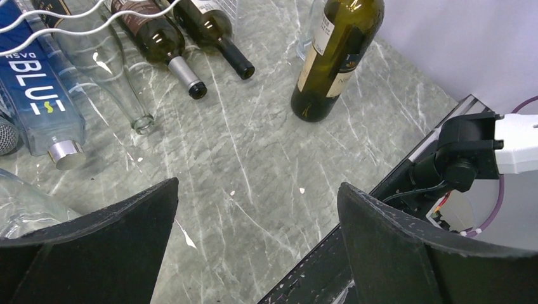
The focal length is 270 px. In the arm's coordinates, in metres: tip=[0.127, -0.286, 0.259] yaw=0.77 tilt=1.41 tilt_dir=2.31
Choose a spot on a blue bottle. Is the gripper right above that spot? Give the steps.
Blue bottle: at (45, 115)
Spot straight below the gripper: (220, 257)
Gap right in the picture ≈ -0.224 m
Gap up in the picture ≈ 0.135 m
Picture right, in the arm's axes = (cos(yaw), sin(yaw)) = (cos(0.77), sin(0.77)) = (0.718, 0.696)
Picture up, in the arm's axes = (-sin(yaw), cos(yaw)) = (-0.696, 0.718)
Move = gap right * picture right + gap up * picture up = -0.224 * (0.718, 0.696) + 0.135 * (-0.696, 0.718) = (-0.255, -0.059) m
New position = tip + move = (0.127, -0.286) + (-0.255, -0.059) = (-0.128, -0.345) m
Distance to move = sqrt((-0.255)^2 + (-0.059)^2) = 0.262 m
Lined up (within 0.02 m)? 0.262 >= 0.02, so no
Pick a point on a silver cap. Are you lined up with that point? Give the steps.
Silver cap: at (66, 153)
Spot straight below the gripper: (220, 257)
Gap right in the picture ≈ -0.197 m
Gap up in the picture ≈ 0.099 m
Picture right, in the arm's axes = (cos(yaw), sin(yaw)) = (cos(0.77), sin(0.77)) = (0.718, 0.696)
Picture up, in the arm's axes = (-sin(yaw), cos(yaw)) = (-0.696, 0.718)
Move = gap right * picture right + gap up * picture up = -0.197 * (0.718, 0.696) + 0.099 * (-0.696, 0.718) = (-0.210, -0.066) m
New position = tip + move = (0.127, -0.286) + (-0.210, -0.066) = (-0.083, -0.352) m
Distance to move = sqrt((-0.210)^2 + (-0.066)^2) = 0.220 m
Lined up (within 0.02 m)? 0.220 >= 0.02, so no
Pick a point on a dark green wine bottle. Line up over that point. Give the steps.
Dark green wine bottle: at (153, 33)
Spot straight below the gripper: (220, 257)
Gap right in the picture ≈ -0.139 m
Gap up in the picture ≈ 0.309 m
Picture right, in the arm's axes = (cos(yaw), sin(yaw)) = (cos(0.77), sin(0.77)) = (0.718, 0.696)
Picture up, in the arm's axes = (-sin(yaw), cos(yaw)) = (-0.696, 0.718)
Move = gap right * picture right + gap up * picture up = -0.139 * (0.718, 0.696) + 0.309 * (-0.696, 0.718) = (-0.315, 0.125) m
New position = tip + move = (0.127, -0.286) + (-0.315, 0.125) = (-0.188, -0.161) m
Distance to move = sqrt((-0.315)^2 + 0.125^2) = 0.339 m
Lined up before moving (within 0.02 m)? 0.339 >= 0.02, so no
